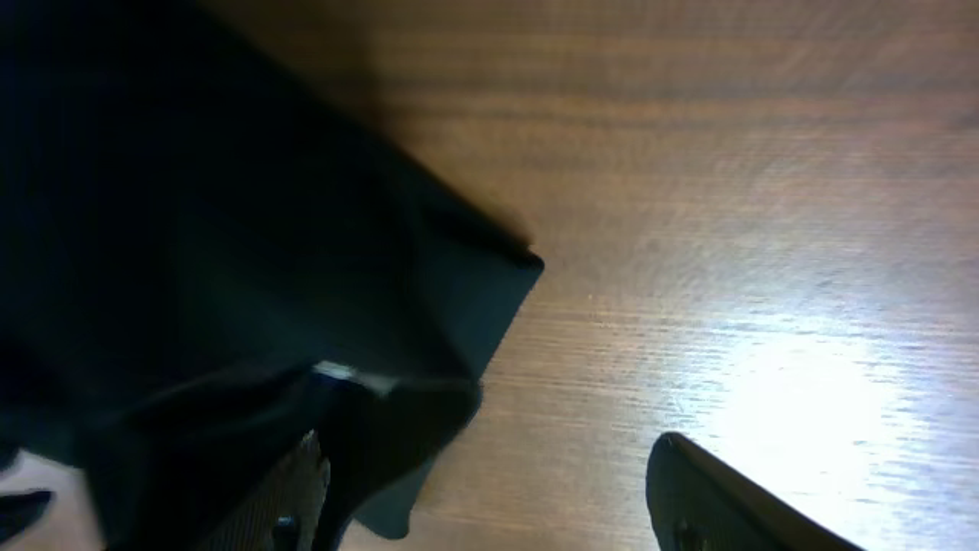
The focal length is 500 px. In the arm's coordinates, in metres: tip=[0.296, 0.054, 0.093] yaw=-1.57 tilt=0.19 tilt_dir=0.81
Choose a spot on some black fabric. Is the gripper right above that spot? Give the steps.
Black fabric: at (242, 215)
Spot straight below the gripper: (523, 288)
Error right in the picture ≈ -0.106 m
Error up in the picture ≈ 0.027 m
Picture right, in the arm's axes = (cos(yaw), sin(yaw)) = (cos(-1.57), sin(-1.57)) = (0.001, -1.000)
Picture up, in the arm's axes = (-sin(yaw), cos(yaw)) = (1.000, 0.001)
Move = error right * picture right + error up * picture up = -0.106 * (0.001, -1.000) + 0.027 * (1.000, 0.001) = (0.027, 0.106) m
Target = tip + move = (0.296, 0.054) + (0.027, 0.106) = (0.323, 0.160) m
Length of the move = sqrt(0.027^2 + 0.106^2) = 0.109 m
Lined up (within 0.02 m)? 0.109 >= 0.02, so no
